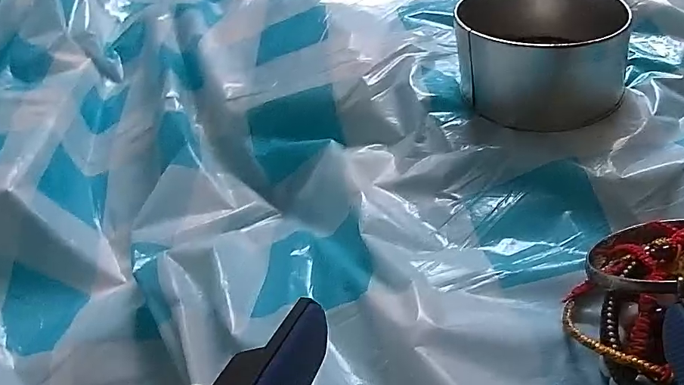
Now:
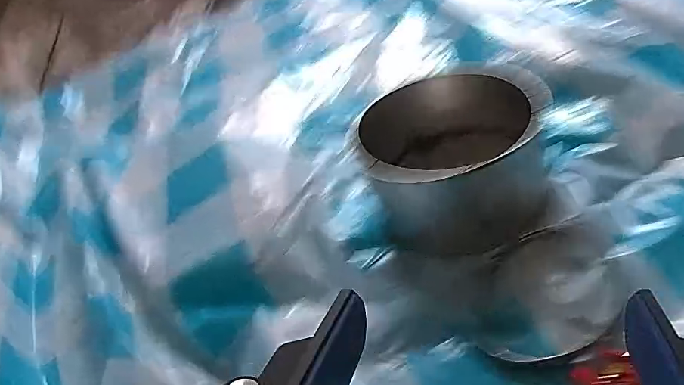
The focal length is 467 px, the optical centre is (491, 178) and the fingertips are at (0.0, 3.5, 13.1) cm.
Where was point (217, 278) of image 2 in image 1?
[297, 113]
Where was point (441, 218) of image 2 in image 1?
[520, 92]
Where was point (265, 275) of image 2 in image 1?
[346, 115]
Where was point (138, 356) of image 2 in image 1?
[201, 167]
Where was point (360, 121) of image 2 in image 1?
[461, 4]
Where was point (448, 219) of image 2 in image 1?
[527, 93]
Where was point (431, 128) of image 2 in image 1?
[524, 30]
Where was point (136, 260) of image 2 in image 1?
[217, 91]
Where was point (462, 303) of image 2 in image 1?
[524, 166]
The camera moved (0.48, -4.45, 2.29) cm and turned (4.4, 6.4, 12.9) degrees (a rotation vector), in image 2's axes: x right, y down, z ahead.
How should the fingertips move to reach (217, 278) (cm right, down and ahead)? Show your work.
Match in image 1: (297, 113)
Lens distortion: too large to triangulate
Depth ~ 21.4 cm
Right of the camera ~ -14.6 cm
Down from the camera ~ 5.3 cm
From the fingertips = (right, down, depth) - fingertips = (-14.6, 5.3, 21.4) - (0.0, 3.5, 13.1) = (-14.6, 1.8, 8.3) cm
Between the fingers? no
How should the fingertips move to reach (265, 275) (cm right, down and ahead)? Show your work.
Match in image 1: (346, 115)
Lens distortion: too large to triangulate
Depth ~ 21.8 cm
Right of the camera ~ -11.7 cm
Down from the camera ~ 5.0 cm
From the fingertips = (right, down, depth) - fingertips = (-11.7, 5.0, 21.8) - (0.0, 3.5, 13.1) = (-11.7, 1.5, 8.7) cm
Between the fingers? no
